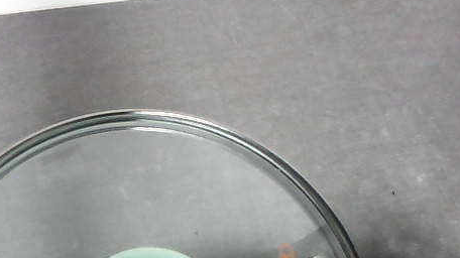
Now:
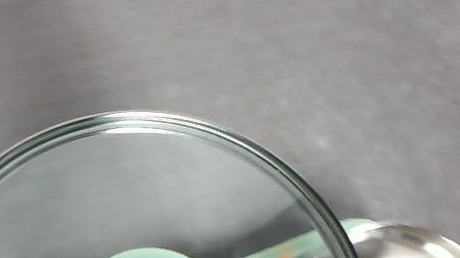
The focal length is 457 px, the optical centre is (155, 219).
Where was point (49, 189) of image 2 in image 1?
[149, 191]
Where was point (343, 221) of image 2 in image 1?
out of view
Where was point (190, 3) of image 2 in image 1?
[299, 25]
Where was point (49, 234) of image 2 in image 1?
[145, 234]
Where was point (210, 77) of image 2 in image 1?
[313, 99]
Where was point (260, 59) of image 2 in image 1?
[365, 88]
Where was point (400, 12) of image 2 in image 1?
out of view
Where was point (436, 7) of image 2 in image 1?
out of view
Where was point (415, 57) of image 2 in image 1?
out of view
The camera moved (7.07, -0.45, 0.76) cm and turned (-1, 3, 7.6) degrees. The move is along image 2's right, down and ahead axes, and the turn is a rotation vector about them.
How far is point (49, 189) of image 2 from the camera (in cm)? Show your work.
In image 1: (149, 191)
Lens distortion: small
Without the rotation = (149, 191) rotated by (1, -3, -7.6) degrees = (121, 186)
Disparity in x = 121 - 49 = 72 px
Pixels from centre = 121 - 155 = -34 px
Depth = (focal length * move right - pixels from centre * move ahead) / disparity = (457 * 7.07 - (-34) * 0.76) / 72 = (3230.99 - (-25.84)) / 72 = 3256.83 / 72 = 45.2 cm
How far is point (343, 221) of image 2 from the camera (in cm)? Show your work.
In image 1: out of view, so can't triangulate
Depth ≈ 48.3 cm
